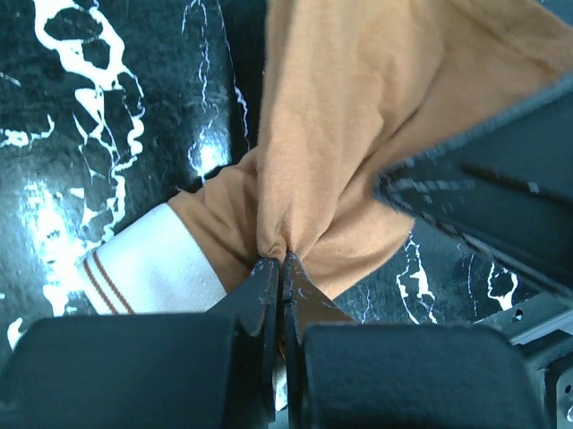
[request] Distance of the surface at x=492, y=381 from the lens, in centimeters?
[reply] Approximately 3.1 cm
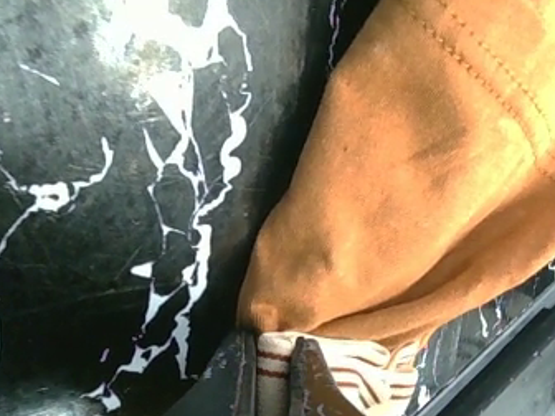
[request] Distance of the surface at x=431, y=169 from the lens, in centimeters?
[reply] Approximately 13.6 cm
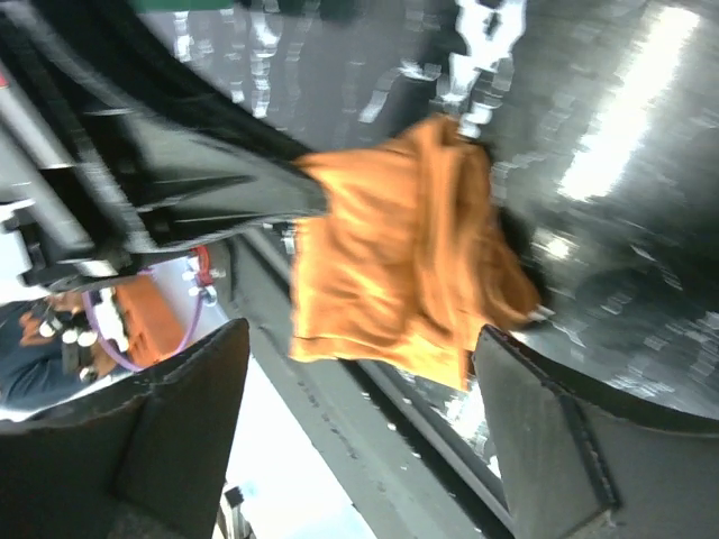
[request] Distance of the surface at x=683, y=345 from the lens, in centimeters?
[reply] Approximately 12.6 cm
